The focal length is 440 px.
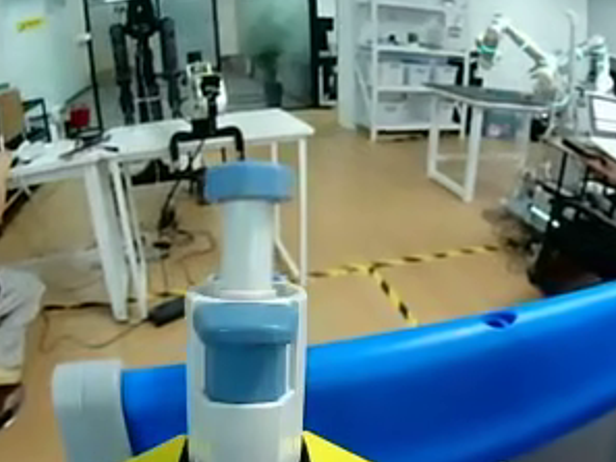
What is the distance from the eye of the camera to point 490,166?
3.85 m

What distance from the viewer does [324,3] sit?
17.077 feet

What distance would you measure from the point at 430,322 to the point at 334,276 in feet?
1.75

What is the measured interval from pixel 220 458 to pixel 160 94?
121.95 inches

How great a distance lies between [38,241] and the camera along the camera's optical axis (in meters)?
2.41

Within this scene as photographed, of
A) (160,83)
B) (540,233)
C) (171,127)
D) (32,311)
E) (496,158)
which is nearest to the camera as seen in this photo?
(32,311)

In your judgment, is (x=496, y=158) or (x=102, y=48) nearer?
(x=496, y=158)

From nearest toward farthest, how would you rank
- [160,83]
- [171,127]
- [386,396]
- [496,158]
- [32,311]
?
[386,396], [32,311], [171,127], [160,83], [496,158]

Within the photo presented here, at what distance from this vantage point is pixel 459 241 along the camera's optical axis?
2.48 meters

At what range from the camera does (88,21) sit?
4.51m

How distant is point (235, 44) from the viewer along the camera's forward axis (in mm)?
5238

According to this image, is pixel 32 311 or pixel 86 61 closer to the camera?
pixel 32 311

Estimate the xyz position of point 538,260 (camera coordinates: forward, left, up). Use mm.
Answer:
(2001, -1165, -118)

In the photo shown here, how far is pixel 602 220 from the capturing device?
4.339 ft

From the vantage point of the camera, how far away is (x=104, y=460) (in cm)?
10.4

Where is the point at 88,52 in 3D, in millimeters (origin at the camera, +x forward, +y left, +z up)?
(4649, 2611, 2293)

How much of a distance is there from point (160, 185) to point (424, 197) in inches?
77.00

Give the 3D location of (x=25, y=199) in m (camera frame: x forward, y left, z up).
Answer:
(3.050, 2.266, 0.304)

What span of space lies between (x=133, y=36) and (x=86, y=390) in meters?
2.93

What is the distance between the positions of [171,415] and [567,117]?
2.92 metres

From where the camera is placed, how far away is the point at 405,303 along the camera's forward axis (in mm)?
1943

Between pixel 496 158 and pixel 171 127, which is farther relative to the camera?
pixel 496 158

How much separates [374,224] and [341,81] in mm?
2656
